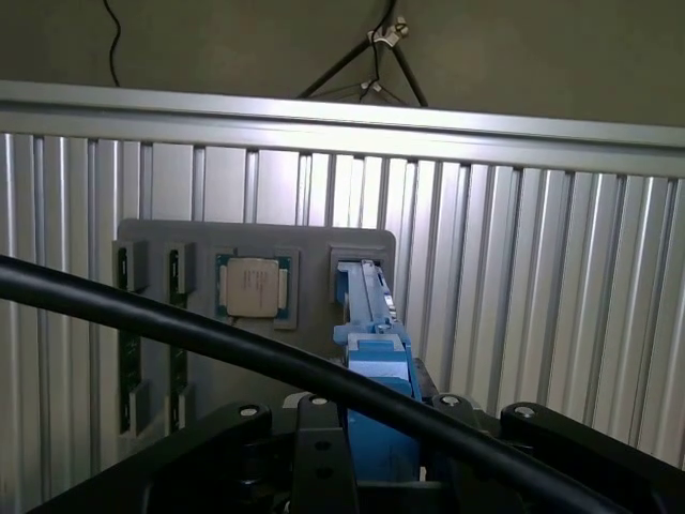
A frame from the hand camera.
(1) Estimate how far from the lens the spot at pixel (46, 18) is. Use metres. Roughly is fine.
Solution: ~1.07 m
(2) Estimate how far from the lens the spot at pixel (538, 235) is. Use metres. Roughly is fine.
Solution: ~0.32 m
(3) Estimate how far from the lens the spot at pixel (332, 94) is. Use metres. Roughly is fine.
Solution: ~1.00 m
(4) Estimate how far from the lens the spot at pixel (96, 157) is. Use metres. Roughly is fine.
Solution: ~0.31 m
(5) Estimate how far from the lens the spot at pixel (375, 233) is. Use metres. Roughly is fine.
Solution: ~0.31 m
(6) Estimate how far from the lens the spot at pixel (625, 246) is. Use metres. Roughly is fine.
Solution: ~0.32 m
